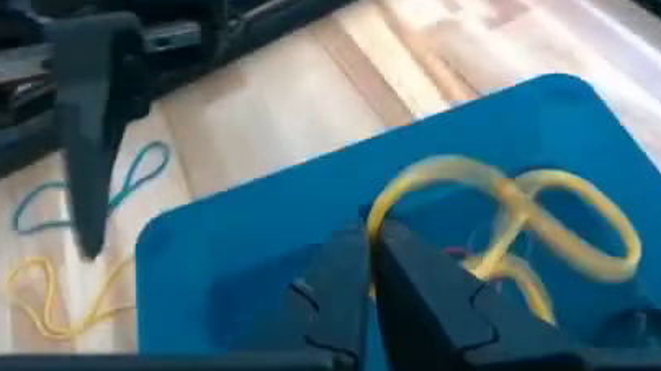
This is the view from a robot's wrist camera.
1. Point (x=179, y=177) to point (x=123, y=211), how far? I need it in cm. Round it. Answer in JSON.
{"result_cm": 5}
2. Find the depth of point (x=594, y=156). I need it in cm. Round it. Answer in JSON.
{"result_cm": 30}
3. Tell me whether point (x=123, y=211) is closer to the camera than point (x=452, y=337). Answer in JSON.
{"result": false}
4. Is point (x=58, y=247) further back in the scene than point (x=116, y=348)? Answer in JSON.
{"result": true}
